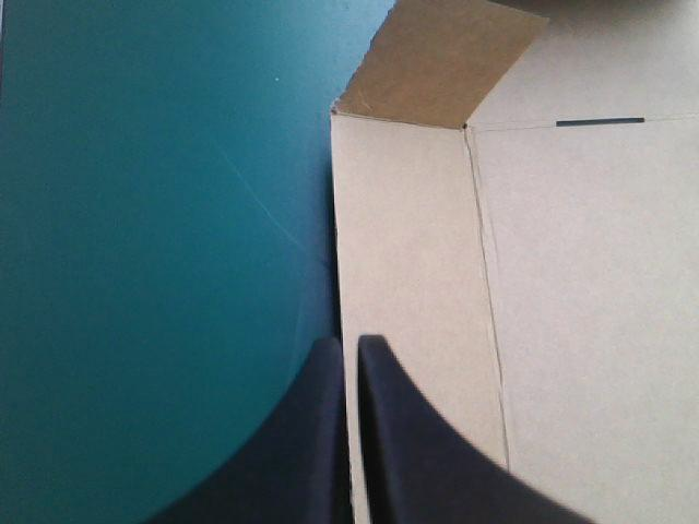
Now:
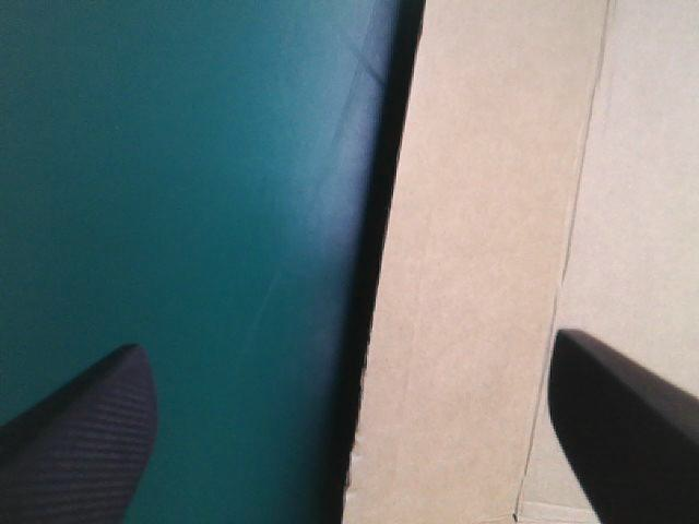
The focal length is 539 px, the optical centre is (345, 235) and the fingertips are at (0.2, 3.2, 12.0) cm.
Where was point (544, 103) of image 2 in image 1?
[442, 254]
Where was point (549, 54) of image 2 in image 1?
[438, 221]
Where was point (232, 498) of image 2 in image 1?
out of view
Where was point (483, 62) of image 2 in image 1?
[387, 241]
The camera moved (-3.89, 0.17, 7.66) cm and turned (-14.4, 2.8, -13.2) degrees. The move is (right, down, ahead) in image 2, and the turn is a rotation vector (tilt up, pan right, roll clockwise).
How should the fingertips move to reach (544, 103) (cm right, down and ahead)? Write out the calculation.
Match in image 1: (442, 254)
Lens distortion: small
Without the rotation = (442, 254) rotated by (14.4, -2.8, 13.2) degrees = (425, 137)
Disparity in x = 425 − 544 = -119 px
Pixels from centre = 425 − 345 = 80 px
Depth = (focal length × move right − pixels from centre × move ahead) / disparity = (539 × (-3.89) − 80 × 7.66) / (-119) = (-2096.71 − 612.8) / (-119) = -2709.51 / (-119) = 22.8 cm
Right of the camera = (x − centre x) × depth / focal length = (544 − 345) × 22.8 / 539 = 8.4 cm
Down from the camera = (y − centre y) × depth / focal length = (103 − 235) × 22.8 / 539 = -5.6 cm
Offset = (right, down, depth) − fingertips = (8.4, -5.6, 22.8) − (0.2, 3.2, 12.0) = (8.2, -8.8, 10.8) cm
If I closed now, would that point be between the fingertips? no
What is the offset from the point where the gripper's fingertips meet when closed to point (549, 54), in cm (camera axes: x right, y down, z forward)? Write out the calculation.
Match in image 1: (438, 221)
Lens distortion: small
Without the rotation = (438, 221) rotated by (14.4, -2.8, 13.2) degrees = (431, 103)
Disparity in x = 431 − 549 = -118 px
Pixels from centre = 431 − 345 = 86 px
Depth = (focal length × move right − pixels from centre × move ahead) / disparity = (539 × (-3.89) − 86 × 7.66) / (-118) = (-2096.71 − 658.76) / (-118) = -2755.47 / (-118) = 23.4 cm
Right of the camera = (x − centre x) × depth / focal length = (549 − 345) × 23.4 / 539 = 8.9 cm
Down from the camera = (y − centre y) × depth / focal length = (54 − 235) × 23.4 / 539 = -7.9 cm
Offset = (right, down, depth) − fingertips = (8.9, -7.9, 23.4) − (0.2, 3.2, 12.0) = (8.7, -11.1, 11.4) cm
If I closed now, would that point be between the fingertips? no
